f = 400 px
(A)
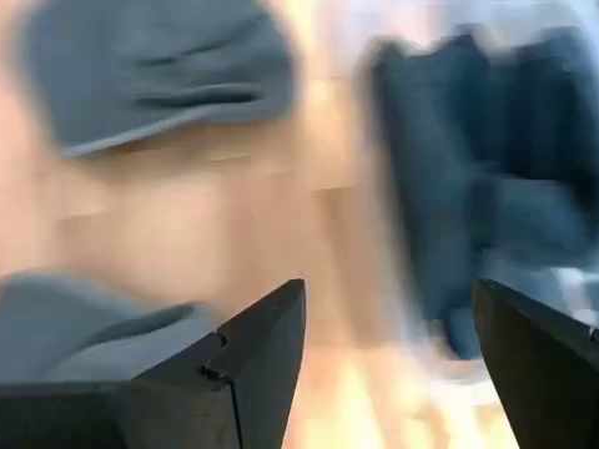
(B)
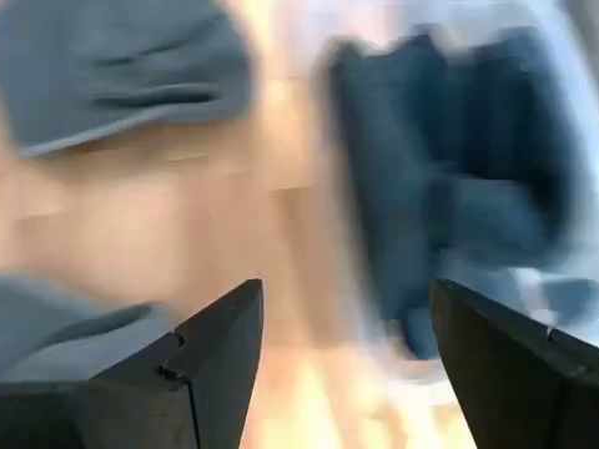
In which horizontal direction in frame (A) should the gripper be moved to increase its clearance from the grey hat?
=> right
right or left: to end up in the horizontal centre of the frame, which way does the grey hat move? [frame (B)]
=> right
